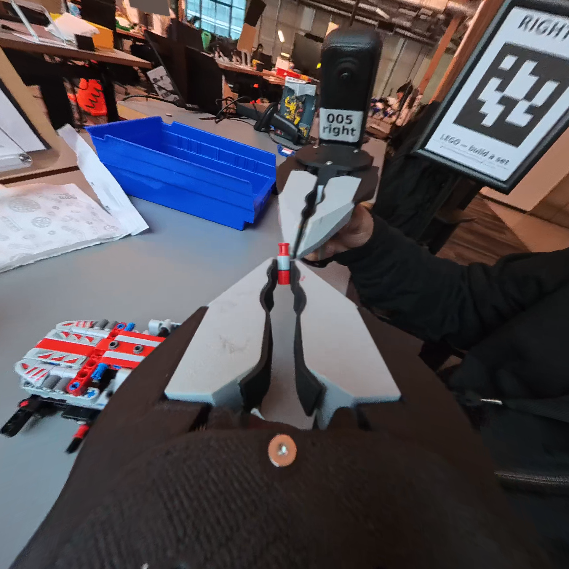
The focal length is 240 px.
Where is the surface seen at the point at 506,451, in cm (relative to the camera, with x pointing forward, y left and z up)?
(21.6, -20.1, -15.2)

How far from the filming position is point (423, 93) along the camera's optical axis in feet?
15.749

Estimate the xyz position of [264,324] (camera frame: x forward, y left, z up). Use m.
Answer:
(0.087, 0.007, -0.015)

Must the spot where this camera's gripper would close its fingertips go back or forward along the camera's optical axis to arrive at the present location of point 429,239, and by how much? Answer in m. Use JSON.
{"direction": "forward", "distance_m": 0.935}

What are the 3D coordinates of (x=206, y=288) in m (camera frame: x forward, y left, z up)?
(0.338, 0.110, -0.005)

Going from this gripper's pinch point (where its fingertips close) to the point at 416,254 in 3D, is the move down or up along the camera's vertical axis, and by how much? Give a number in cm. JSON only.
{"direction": "up", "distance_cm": 3.0}

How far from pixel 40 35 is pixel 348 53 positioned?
2.203 meters

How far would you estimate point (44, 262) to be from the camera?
0.986ft

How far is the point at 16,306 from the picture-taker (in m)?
0.251

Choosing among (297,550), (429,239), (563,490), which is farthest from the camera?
(429,239)

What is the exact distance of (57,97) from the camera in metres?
1.733

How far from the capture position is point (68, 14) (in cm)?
155.9

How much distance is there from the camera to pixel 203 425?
0.061 meters

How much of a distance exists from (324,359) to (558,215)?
6669 millimetres

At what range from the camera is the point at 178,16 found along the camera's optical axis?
12.930 feet

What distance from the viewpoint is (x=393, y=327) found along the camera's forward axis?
436 millimetres

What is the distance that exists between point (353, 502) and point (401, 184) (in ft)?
4.003

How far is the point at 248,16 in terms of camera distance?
253.1 centimetres

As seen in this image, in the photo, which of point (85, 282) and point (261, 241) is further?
point (261, 241)

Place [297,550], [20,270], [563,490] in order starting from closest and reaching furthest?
[297,550], [563,490], [20,270]

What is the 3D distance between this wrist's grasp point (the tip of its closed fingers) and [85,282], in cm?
28.2

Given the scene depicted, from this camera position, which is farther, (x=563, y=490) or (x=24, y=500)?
(x=563, y=490)

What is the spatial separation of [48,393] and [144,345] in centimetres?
6.6

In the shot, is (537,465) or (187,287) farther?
(187,287)

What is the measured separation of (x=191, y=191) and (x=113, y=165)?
14.3 centimetres

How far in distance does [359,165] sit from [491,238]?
12.728 feet

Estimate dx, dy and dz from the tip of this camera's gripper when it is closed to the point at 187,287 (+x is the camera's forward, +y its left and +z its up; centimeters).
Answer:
(17.6, 13.4, -1.9)
